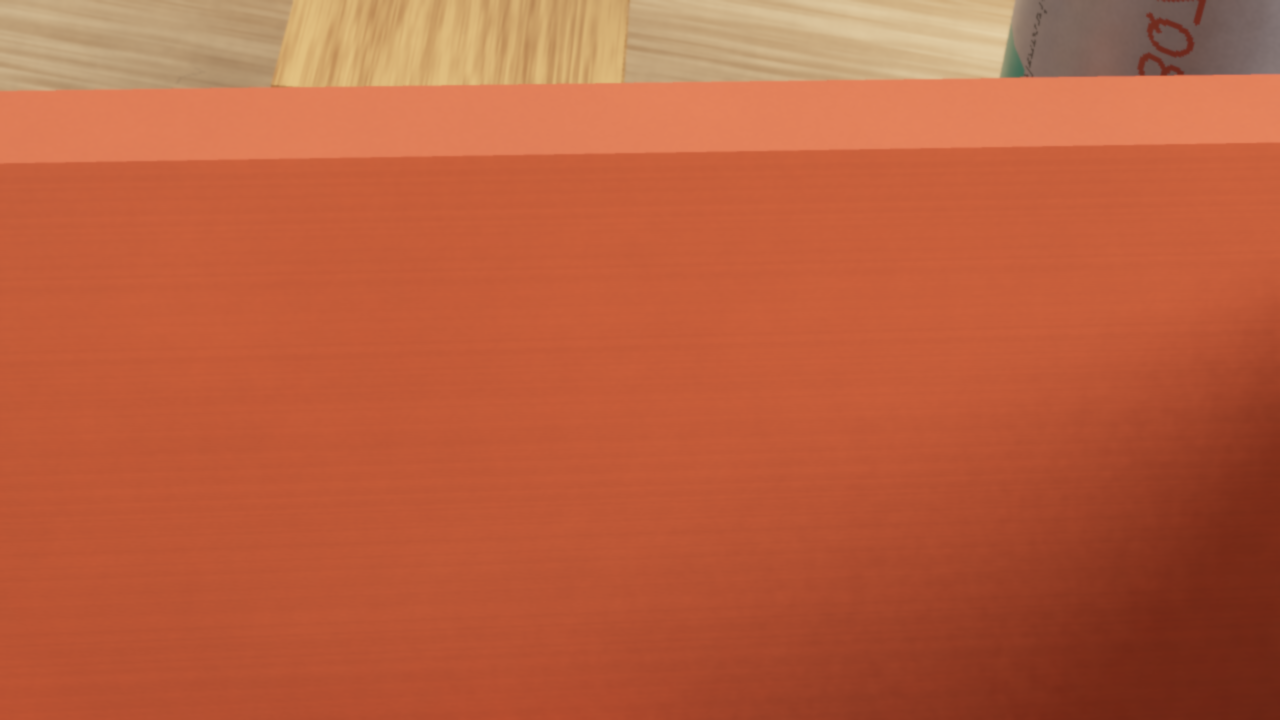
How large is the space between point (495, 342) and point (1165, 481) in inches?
3.73

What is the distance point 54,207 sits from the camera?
0.26m

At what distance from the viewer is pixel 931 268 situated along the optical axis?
0.913ft

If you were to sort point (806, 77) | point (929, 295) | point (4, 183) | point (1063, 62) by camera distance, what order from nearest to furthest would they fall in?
point (4, 183), point (929, 295), point (1063, 62), point (806, 77)

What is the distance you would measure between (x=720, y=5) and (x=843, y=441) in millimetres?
214

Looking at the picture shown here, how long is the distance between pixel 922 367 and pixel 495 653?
75mm

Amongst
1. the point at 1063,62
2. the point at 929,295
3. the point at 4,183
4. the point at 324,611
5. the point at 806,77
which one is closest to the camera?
the point at 4,183

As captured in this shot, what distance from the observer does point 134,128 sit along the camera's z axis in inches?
10.21

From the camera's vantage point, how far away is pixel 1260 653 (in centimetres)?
33.8

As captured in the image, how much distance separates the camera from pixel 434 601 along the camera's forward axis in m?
0.31

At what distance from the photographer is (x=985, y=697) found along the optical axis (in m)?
0.34

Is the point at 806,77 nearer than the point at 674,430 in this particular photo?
No

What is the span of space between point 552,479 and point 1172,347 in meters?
0.08

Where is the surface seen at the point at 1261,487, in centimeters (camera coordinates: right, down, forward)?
(8.4, 1.7, 31.2)

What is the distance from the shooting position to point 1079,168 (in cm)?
27.0

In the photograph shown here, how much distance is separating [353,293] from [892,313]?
0.07m

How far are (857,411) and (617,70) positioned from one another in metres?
0.11

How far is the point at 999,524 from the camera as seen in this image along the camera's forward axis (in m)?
0.31

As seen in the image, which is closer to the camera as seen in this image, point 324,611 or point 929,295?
point 929,295

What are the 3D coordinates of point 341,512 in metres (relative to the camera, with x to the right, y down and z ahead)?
(-0.039, 0.020, 0.298)

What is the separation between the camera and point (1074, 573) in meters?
0.32

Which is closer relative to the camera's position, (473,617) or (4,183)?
(4,183)

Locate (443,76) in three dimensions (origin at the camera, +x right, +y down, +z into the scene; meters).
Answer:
(-0.032, -0.046, 0.376)
